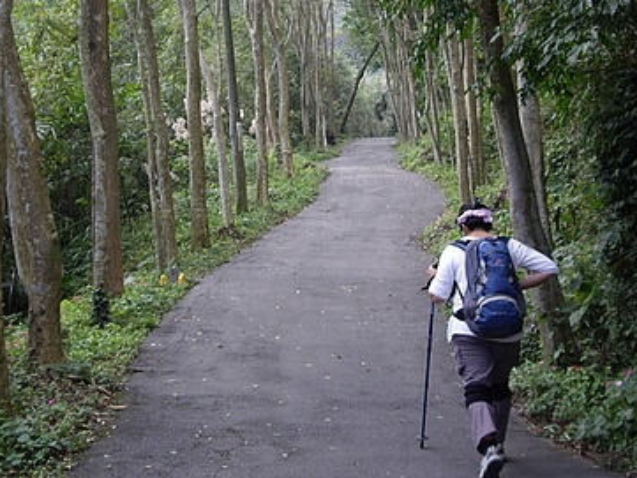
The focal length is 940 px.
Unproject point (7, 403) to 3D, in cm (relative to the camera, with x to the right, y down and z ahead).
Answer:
(-268, 141, 823)

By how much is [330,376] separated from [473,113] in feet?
42.7

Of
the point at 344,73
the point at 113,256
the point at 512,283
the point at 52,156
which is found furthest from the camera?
the point at 344,73

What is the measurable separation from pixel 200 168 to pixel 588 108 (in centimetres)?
1074

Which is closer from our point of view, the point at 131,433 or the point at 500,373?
the point at 500,373

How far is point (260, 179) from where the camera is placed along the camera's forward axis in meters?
25.7

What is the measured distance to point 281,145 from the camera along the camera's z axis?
34.7 metres

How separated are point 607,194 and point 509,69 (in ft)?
5.30

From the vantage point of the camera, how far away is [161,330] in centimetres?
1268

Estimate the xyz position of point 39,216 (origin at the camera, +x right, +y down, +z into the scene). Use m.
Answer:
(-2.85, -0.24, 9.62)

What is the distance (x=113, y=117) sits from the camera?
552 inches

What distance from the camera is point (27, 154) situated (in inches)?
379

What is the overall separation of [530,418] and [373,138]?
189ft

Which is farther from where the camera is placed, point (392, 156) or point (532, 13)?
point (392, 156)

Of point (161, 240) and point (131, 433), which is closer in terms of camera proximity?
point (131, 433)

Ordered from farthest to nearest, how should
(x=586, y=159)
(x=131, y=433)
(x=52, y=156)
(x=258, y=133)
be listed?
(x=258, y=133) → (x=52, y=156) → (x=586, y=159) → (x=131, y=433)

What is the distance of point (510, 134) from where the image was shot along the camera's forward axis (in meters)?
9.22

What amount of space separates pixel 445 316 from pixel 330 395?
379 centimetres

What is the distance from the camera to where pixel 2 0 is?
7.71 meters

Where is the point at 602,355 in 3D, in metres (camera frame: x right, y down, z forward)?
(2.76, 1.13, 9.17)

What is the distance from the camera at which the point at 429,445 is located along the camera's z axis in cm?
756

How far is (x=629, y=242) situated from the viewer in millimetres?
9036

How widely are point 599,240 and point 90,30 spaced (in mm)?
7480
